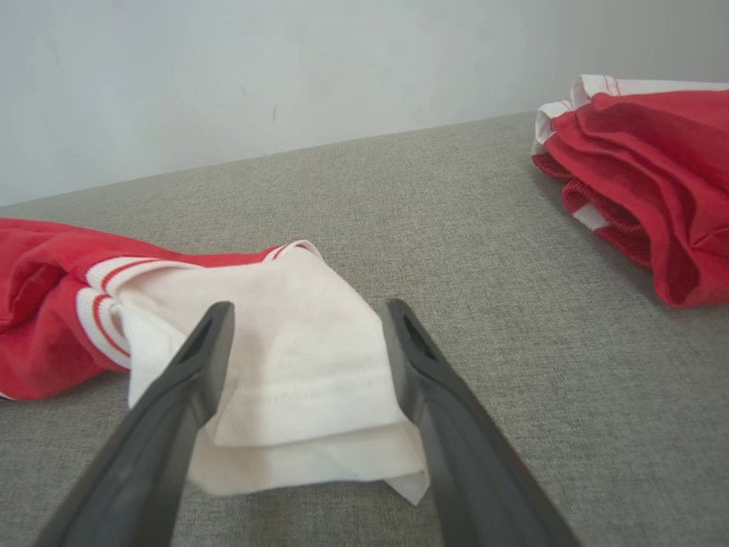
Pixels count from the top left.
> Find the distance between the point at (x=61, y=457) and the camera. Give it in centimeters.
12.8 centimeters
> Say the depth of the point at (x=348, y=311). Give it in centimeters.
13.7 centimeters
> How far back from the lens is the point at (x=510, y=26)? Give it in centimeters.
46.0 centimeters
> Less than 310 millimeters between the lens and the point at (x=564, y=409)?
Yes
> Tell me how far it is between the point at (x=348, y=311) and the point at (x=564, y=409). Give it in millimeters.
84 millimeters
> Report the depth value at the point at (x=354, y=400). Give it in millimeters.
117 millimeters
